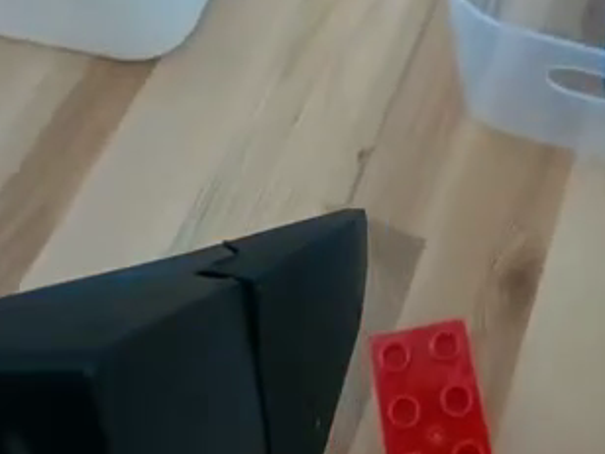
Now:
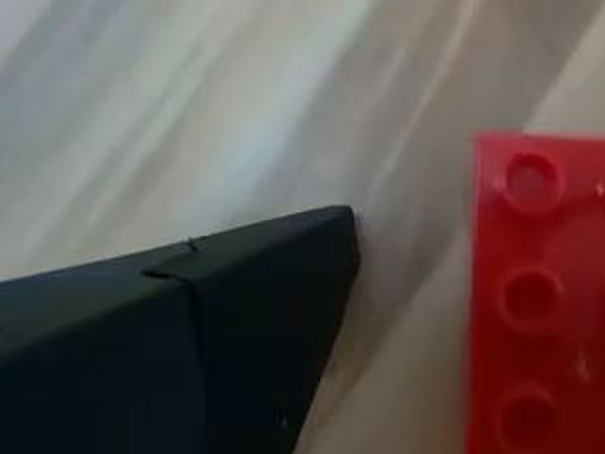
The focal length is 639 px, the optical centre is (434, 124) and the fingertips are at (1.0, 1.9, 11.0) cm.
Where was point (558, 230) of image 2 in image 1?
[411, 375]
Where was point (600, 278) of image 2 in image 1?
[433, 392]
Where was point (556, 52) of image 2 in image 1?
[404, 280]
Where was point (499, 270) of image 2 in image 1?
[388, 401]
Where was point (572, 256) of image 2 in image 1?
[418, 386]
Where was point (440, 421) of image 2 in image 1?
out of view
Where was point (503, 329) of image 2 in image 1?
[395, 428]
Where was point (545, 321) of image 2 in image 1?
[412, 420]
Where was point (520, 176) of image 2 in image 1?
[390, 354]
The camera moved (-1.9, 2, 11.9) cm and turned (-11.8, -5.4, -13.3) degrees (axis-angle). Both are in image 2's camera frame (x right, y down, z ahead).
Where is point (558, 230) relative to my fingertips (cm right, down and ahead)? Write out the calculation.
Match in image 1: (411, 375)
Lens distortion: small
Without the rotation = (411, 375) rotated by (11.8, 5.4, 13.3) degrees = (431, 229)
Shift in x = 431 - 558 = -127 px
Pixels from centre = 431 - 434 = -3 px
Depth = (focal length * move right - pixels from centre * move ahead) / shift = (639 * (-1.9) - (-3) * 11.9) / (-127) = (-1214.1 - (-35.7)) / (-127) = -1178.4 / (-127) = 9.3 cm
Right of the camera = (x - centre x) * depth / focal length = (558 - 434) * 9.3 / 639 = 1.8 cm
Down from the camera = (y - centre y) * depth / focal length = (230 - 124) * 9.3 / 639 = 1.5 cm
From the fingertips = (right, down, depth) - fingertips = (1.8, 1.5, 9.3) - (1.0, 1.9, 11.0) = (0.8, -0.4, -1.7) cm
Between the fingers? yes
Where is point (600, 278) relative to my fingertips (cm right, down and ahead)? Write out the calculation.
Match in image 1: (433, 392)
Lens distortion: small
Without the rotation = (433, 392) rotated by (11.8, 5.4, 13.3) degrees = (448, 249)
Shift in x = 448 - 600 = -152 px
Pixels from centre = 448 - 434 = 14 px
Depth = (focal length * move right - pixels from centre * move ahead) / shift = (639 * (-1.9) - 14 * 11.9) / (-152) = (-1214.1 - 166.6) / (-152) = -1380.7 / (-152) = 9.1 cm
Right of the camera = (x - centre x) * depth / focal length = (600 - 434) * 9.1 / 639 = 2.4 cm
Down from the camera = (y - centre y) * depth / focal length = (278 - 124) * 9.1 / 639 = 2.2 cm
From the fingertips = (right, down, depth) - fingertips = (2.4, 2.2, 9.1) - (1.0, 1.9, 11.0) = (1.4, 0.3, -1.9) cm
Between the fingers? yes
